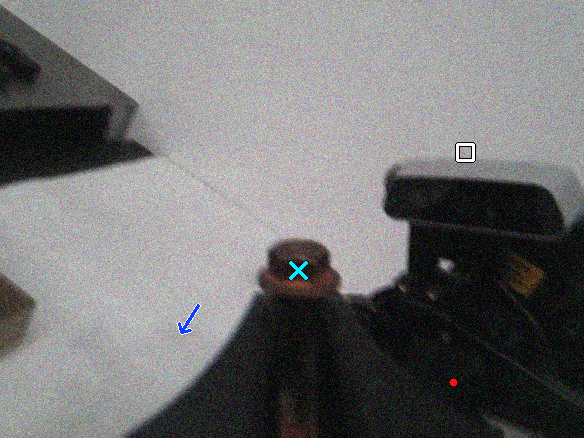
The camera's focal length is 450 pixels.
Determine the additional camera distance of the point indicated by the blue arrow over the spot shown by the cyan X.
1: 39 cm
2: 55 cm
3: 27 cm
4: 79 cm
1
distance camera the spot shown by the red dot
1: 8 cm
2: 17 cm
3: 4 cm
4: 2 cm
2
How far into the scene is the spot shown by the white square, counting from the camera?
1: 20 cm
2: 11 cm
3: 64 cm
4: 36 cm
3
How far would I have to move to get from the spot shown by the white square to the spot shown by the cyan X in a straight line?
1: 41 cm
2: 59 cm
2
